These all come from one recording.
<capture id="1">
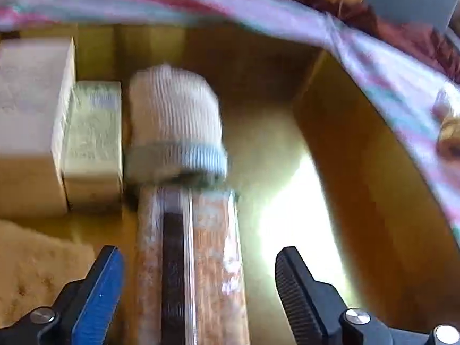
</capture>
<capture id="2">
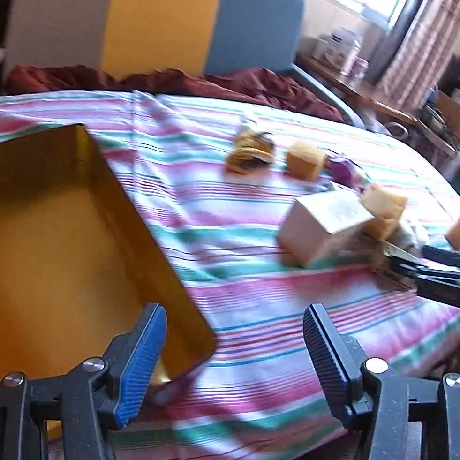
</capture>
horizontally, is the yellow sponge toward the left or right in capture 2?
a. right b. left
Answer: a. right
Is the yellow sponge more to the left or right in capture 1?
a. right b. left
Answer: b. left
